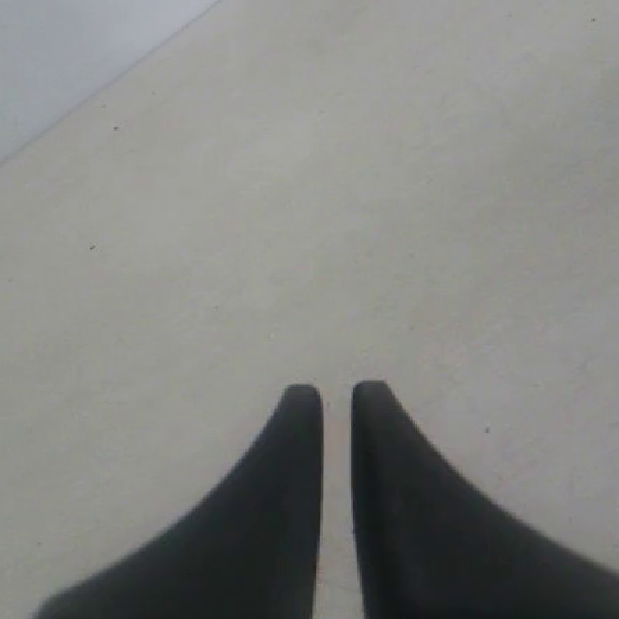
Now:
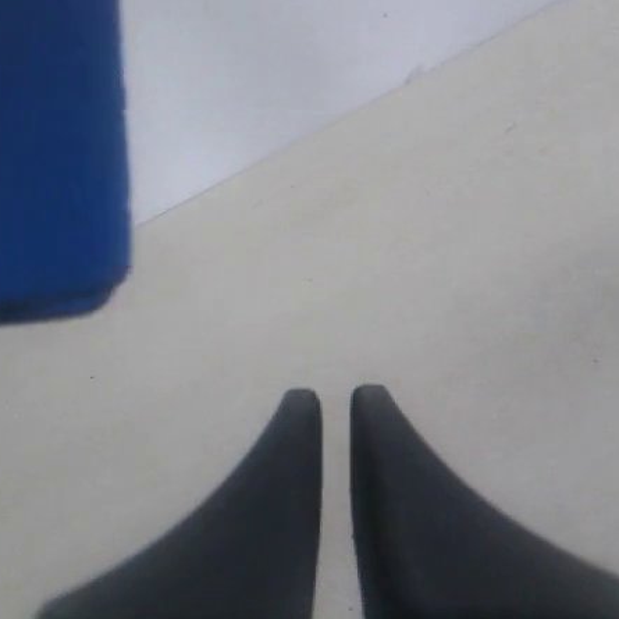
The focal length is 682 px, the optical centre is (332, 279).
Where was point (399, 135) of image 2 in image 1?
out of view
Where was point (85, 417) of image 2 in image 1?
[94, 295]
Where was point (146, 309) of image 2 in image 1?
[150, 168]
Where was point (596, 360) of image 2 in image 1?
out of view
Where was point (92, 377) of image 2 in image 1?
[99, 250]
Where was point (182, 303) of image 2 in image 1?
[189, 157]
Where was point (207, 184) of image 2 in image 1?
[205, 9]
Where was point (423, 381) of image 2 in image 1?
[470, 223]
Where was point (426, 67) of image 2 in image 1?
out of view
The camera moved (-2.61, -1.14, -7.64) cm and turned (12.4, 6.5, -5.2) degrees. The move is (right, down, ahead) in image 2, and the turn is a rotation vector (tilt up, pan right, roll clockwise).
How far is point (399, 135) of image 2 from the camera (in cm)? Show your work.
Match in image 1: out of view, so can't triangulate
Depth by eye ≈ 57.3 cm
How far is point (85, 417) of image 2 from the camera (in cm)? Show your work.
Match in image 1: (94, 295)
Lens distortion: small
Without the rotation = (94, 295) rotated by (-12.4, -6.5, 5.2) degrees = (-12, 423)
Shift in x = -12 - 85 = -97 px
Pixels from centre = -12 - 332 = -344 px
Depth = (focal length · move right - pixels from centre · move ahead) / shift = (682 · (-2.61) - (-344) · (-7.64)) / (-97) = (-1780.02 - 2628.16) / (-97) = -4408.18 / (-97) = 45.4 cm
